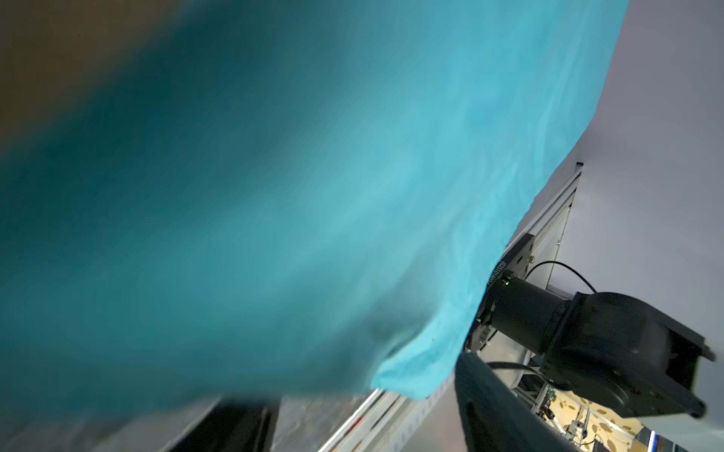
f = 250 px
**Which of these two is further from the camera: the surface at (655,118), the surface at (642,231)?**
surface at (642,231)

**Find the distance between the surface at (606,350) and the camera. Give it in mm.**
195

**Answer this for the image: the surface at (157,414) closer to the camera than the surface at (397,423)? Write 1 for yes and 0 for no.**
1

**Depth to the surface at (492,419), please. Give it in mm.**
64

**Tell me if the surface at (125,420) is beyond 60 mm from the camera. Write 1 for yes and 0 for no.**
1

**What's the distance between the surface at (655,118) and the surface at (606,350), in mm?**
339

